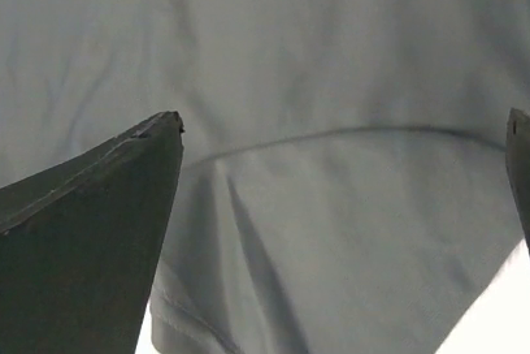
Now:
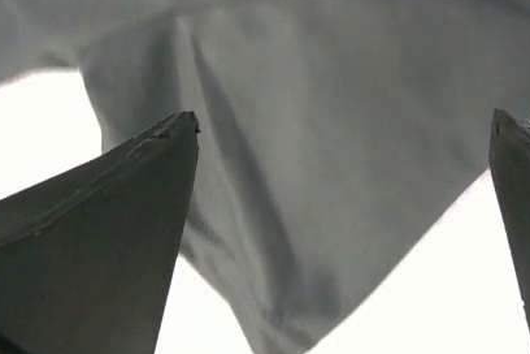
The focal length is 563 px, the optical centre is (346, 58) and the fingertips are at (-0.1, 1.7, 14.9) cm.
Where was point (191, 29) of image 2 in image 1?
[228, 171]
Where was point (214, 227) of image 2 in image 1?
[245, 350]
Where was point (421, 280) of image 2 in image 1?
out of view
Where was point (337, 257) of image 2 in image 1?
out of view
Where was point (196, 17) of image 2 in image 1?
[232, 161]
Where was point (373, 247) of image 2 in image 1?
out of view
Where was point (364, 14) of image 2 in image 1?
[371, 154]
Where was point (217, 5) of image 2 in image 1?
[249, 151]
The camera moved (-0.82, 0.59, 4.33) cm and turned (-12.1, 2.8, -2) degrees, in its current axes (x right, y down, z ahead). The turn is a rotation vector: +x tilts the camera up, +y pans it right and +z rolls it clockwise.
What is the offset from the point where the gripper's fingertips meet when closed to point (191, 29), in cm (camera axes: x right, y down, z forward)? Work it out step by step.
Same point in image 1: (228, 171)
Lens distortion: small
Corrected for the turn = (228, 171) rotated by (12.1, -2.8, 2) degrees = (200, 47)
Shift in y = 47 - 29 = 18 px
Pixels from centre = 47 - 58 = -11 px
Depth = (focal length * move down - pixels from centre * move ahead) / shift = (563 * 0.59 - (-11) * 4.33) / 18 = (332.17 - (-47.63)) / 18 = 379.8 / 18 = 21.1 cm
Right of the camera = (x - centre x) * depth / focal length = (191 - 346) * 21.1 / 563 = -5.8 cm
Down from the camera = (y - centre y) * depth / focal length = (29 - 58) * 21.1 / 563 = -1.1 cm
Offset = (right, down, depth) - fingertips = (-5.8, -1.1, 21.1) - (-0.1, 1.7, 14.9) = (-5.7, -2.8, 6.2) cm
Would the fingertips close on that exact spot? no
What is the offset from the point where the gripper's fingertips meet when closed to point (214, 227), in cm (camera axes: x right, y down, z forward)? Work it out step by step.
Same point in image 1: (245, 350)
Lens distortion: small, but the shift is too small to rely on once the turn is undone
Estimated depth ~ 22.8 cm
Right of the camera = (x - centre x) * depth / focal length = (214 - 346) * 22.8 / 563 = -5.3 cm
Down from the camera = (y - centre y) * depth / focal length = (227 - 58) * 22.8 / 563 = 6.8 cm
Offset = (right, down, depth) - fingertips = (-5.3, 6.8, 22.8) - (-0.1, 1.7, 14.9) = (-5.2, 5.1, 7.9) cm
Would the fingertips close on that exact spot? no
